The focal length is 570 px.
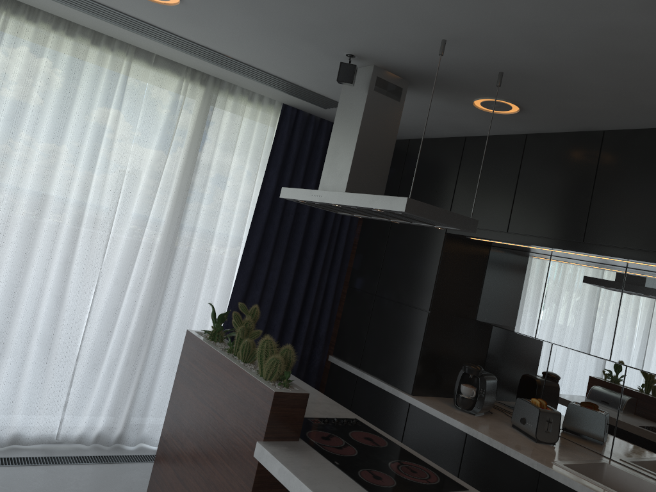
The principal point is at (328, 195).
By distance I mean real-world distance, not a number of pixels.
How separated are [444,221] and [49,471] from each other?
8.73 ft

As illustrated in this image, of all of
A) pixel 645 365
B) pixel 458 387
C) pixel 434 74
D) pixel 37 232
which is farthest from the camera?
pixel 458 387

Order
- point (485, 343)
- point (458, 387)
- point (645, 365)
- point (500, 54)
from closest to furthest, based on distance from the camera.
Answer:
point (500, 54)
point (645, 365)
point (458, 387)
point (485, 343)

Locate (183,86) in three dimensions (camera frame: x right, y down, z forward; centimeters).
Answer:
(-98, -74, 384)

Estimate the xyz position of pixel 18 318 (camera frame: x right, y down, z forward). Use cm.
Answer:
(-185, 73, 339)

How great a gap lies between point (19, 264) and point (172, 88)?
1.45 meters

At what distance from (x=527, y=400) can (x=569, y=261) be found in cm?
90

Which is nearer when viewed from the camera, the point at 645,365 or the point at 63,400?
the point at 645,365

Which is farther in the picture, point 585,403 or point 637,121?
point 585,403

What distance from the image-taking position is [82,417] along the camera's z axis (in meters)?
3.58

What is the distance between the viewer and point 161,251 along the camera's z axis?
12.6ft

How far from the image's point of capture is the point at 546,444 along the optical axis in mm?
3309

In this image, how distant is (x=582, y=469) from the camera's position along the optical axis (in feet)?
10.0

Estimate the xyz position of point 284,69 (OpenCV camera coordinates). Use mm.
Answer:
(-259, -744, 3342)

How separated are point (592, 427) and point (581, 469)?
1.46 ft

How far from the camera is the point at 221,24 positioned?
2830mm

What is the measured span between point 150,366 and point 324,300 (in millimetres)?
1420

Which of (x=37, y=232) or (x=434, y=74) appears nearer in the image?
(x=434, y=74)

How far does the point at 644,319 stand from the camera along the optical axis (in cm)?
314

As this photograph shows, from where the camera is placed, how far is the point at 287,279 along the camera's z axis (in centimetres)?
430

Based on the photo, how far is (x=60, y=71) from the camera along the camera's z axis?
11.3 feet

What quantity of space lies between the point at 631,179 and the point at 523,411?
154 cm

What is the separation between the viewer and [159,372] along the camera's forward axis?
3891mm
